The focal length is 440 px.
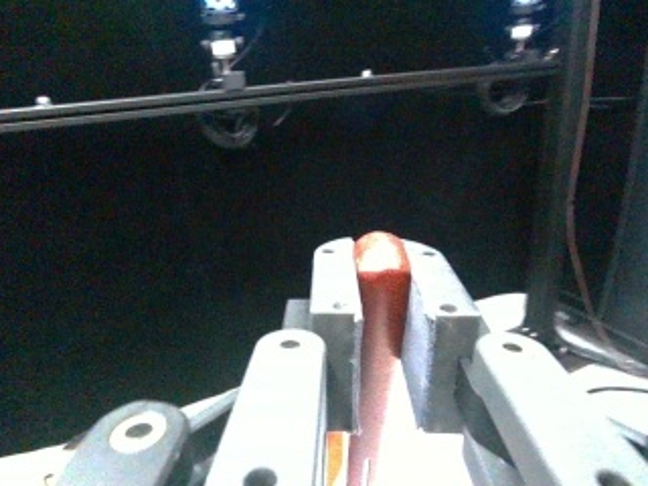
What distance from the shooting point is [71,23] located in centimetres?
85.8

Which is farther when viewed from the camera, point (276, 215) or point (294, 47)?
point (276, 215)

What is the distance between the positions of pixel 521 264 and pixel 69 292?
1403mm

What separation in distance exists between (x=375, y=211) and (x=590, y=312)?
0.90 m

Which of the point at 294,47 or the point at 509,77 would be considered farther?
the point at 509,77

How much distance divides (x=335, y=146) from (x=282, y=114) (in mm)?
162

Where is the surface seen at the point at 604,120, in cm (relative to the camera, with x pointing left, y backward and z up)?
(-84.2, -129.9, 36.8)

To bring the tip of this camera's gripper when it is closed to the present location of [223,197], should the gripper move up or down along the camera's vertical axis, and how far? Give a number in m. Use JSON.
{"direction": "up", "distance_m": 0.116}

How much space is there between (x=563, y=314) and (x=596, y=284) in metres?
0.17

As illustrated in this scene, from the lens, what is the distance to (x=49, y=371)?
3.351 ft

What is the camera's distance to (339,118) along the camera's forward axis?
1.08 m

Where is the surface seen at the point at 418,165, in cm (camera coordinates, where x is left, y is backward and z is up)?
(-26.4, -122.8, 21.8)

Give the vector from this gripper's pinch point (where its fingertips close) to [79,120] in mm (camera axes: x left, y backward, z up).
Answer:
(469, -716, 239)

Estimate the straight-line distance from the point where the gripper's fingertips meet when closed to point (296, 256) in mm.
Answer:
1061

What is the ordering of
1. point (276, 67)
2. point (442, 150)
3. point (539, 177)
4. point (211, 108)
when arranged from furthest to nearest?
1. point (539, 177)
2. point (442, 150)
3. point (276, 67)
4. point (211, 108)

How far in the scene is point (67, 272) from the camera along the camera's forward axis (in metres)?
0.96

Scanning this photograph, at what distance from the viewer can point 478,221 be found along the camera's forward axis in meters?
1.41

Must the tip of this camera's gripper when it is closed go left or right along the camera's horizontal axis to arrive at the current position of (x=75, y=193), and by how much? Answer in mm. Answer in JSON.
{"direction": "left", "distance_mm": 527}

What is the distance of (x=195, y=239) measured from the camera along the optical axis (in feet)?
3.44

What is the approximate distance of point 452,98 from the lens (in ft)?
3.94

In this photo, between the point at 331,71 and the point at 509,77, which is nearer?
the point at 331,71

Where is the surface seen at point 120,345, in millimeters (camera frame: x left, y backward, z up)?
(491, -1063, -247)

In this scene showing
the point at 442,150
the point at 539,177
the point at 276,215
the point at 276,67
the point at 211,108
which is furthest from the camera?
the point at 539,177

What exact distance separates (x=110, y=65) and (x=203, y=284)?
0.52 meters

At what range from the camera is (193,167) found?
992 millimetres

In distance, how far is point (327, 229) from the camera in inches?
46.46

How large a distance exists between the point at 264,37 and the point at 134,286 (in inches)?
25.06
